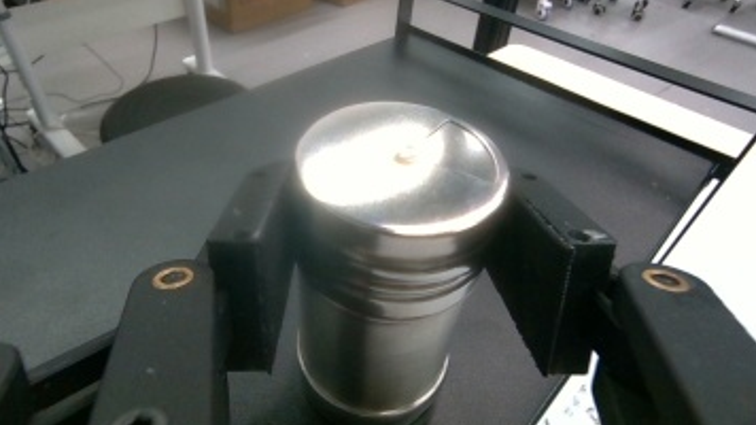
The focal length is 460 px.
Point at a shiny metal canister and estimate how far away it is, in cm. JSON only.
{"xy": [393, 256], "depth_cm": 6.5}
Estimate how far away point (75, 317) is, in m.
0.14
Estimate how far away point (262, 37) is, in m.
2.16
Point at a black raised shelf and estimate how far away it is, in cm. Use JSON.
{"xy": [54, 236], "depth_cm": 17.0}
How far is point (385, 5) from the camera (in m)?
2.54
